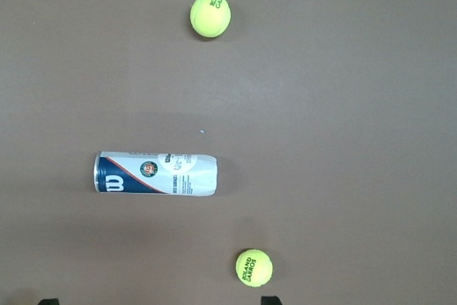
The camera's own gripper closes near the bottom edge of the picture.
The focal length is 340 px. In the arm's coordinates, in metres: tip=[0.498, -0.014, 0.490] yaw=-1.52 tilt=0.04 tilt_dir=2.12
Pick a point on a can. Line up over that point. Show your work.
Can: at (174, 174)
Going straight down, the gripper lands at: (183, 180)
Gap right in the image: about -0.014 m
Gap up in the image: about 0.012 m
Image right, in the arm's axes = (cos(yaw), sin(yaw)) = (cos(-1.52), sin(-1.52)) = (0.051, -0.999)
Image up, in the arm's axes = (-sin(yaw), cos(yaw)) = (0.999, 0.051)
Move = gap right * image right + gap up * image up = -0.014 * (0.051, -0.999) + 0.012 * (0.999, 0.051) = (0.011, 0.015) m
Target = tip + move = (0.498, -0.014) + (0.011, 0.015) = (0.509, 0.001) m
Distance to move = sqrt(0.011^2 + 0.015^2) = 0.019 m
Lined up to begin with (within 0.02 m)? 0.019 < 0.02, so yes
